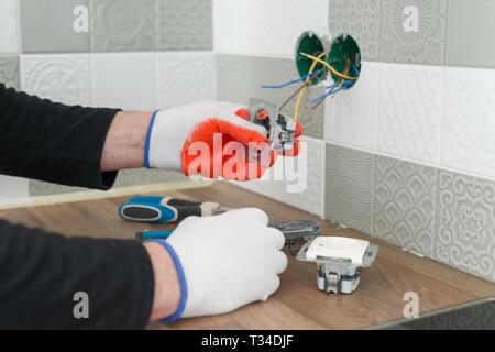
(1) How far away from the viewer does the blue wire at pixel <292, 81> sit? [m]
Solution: Approximately 1.33 m.
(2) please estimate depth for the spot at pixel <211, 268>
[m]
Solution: Approximately 1.00 m.
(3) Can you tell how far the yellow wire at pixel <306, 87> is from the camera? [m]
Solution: Approximately 1.31 m.
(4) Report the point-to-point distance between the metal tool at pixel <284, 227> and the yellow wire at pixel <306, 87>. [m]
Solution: Approximately 0.23 m.
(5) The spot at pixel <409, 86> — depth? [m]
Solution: Approximately 1.16 m.
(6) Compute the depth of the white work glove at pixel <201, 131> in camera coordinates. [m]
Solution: Approximately 1.21 m.
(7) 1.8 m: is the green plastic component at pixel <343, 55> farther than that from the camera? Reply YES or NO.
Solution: NO.
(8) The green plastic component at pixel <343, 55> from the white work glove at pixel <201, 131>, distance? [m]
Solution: Approximately 0.19 m.
